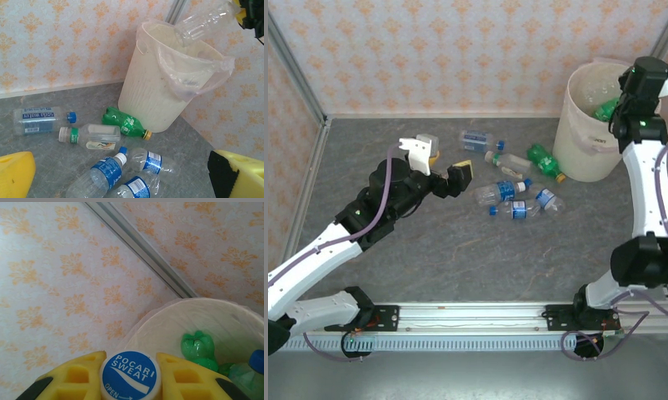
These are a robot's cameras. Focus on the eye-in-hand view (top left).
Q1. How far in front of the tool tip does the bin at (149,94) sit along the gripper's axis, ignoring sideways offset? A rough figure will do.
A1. That'd be 40 cm.

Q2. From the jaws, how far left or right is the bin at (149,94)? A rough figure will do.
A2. Looks like 9 cm right.

